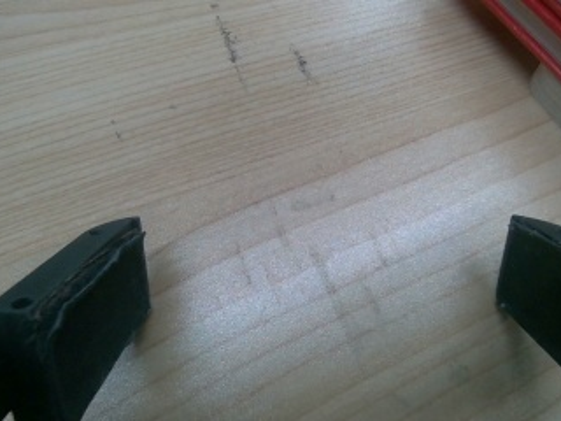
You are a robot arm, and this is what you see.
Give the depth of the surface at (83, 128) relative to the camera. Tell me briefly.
Around 12.0 cm.
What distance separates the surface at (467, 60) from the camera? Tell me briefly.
I'd estimate 12.8 cm.
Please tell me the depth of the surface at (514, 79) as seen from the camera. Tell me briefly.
It's about 12.5 cm away.
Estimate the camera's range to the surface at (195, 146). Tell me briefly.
Roughly 11.7 cm.
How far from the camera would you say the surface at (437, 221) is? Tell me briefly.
I'd estimate 10.6 cm.
